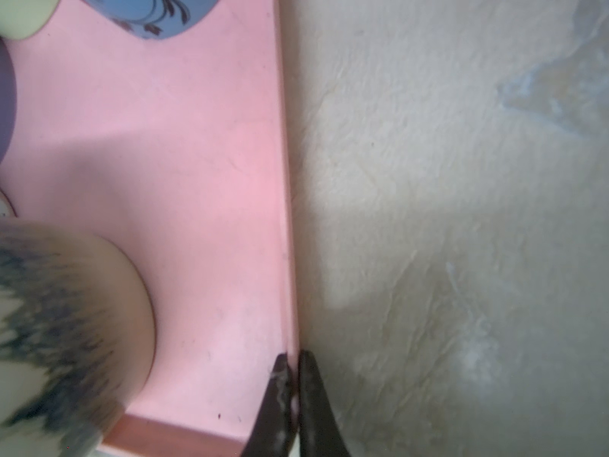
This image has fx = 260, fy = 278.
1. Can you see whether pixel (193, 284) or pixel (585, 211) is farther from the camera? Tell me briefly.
Pixel (193, 284), I'd say.
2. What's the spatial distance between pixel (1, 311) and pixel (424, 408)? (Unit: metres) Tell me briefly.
Approximately 0.131 metres.
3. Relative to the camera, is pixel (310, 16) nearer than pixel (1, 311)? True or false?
false
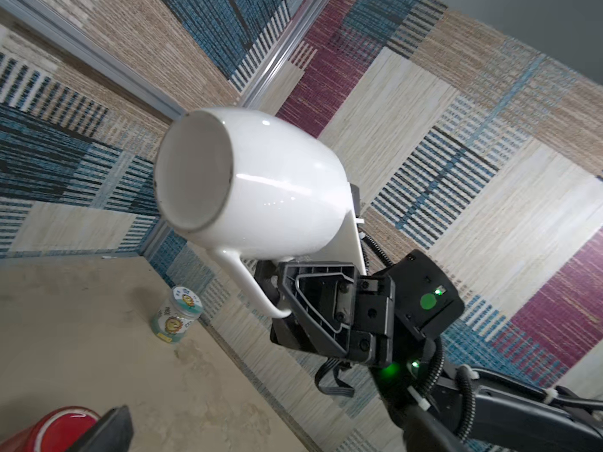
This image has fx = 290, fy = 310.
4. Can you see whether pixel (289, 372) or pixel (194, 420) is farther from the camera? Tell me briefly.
Pixel (289, 372), I'd say.
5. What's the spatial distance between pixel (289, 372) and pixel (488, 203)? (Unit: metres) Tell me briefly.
Approximately 0.592 metres.
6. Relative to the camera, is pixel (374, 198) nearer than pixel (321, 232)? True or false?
false
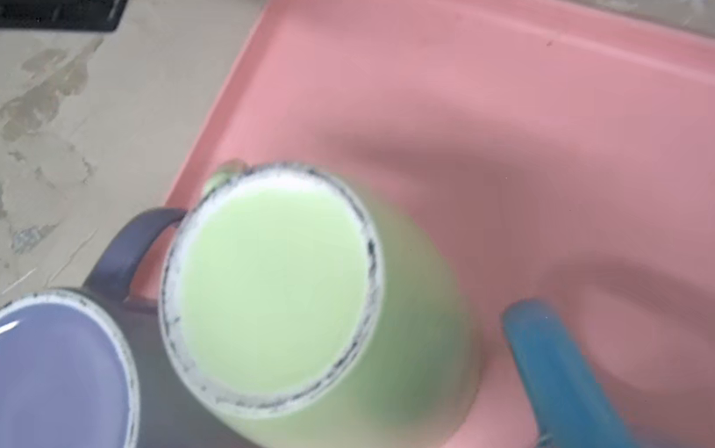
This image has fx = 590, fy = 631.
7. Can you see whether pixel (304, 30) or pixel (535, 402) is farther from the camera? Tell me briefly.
Pixel (304, 30), I'd say.
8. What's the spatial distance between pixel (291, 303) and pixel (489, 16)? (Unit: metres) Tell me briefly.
Approximately 0.177 metres.
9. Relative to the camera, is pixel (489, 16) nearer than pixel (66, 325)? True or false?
false
